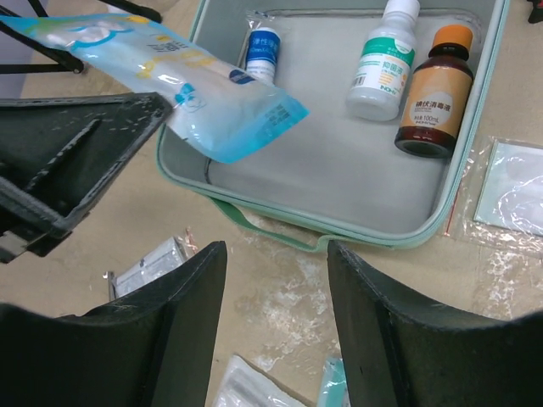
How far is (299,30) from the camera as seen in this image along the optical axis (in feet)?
1.18

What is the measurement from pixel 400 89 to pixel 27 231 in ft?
0.87

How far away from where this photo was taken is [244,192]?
1.134 ft

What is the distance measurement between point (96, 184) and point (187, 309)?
104mm

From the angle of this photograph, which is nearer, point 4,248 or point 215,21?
point 4,248

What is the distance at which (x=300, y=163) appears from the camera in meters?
0.33

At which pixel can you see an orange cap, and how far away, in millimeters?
(454,36), 256 millimeters

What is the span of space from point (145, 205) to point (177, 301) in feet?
1.18

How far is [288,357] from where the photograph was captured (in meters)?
0.31

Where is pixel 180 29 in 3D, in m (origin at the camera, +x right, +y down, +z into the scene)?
(-0.130, -0.238, 0.437)

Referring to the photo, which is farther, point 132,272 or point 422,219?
point 132,272

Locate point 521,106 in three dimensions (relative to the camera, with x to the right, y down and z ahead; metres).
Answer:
(0.198, -0.084, 0.269)

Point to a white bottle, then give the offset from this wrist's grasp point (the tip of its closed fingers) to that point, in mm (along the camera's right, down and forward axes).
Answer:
[386,59], offset (88, -138, 117)

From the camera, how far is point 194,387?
0.10 m

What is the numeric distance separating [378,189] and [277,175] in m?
0.10

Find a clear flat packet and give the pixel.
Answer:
(513,186)

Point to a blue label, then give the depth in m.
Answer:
(263, 51), 0.333 m

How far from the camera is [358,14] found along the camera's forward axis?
32.9 centimetres

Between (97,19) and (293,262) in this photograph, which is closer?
(97,19)

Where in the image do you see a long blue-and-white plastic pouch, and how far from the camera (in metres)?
(195, 93), 0.183 metres

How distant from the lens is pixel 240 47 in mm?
365

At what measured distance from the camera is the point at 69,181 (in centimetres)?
16.0
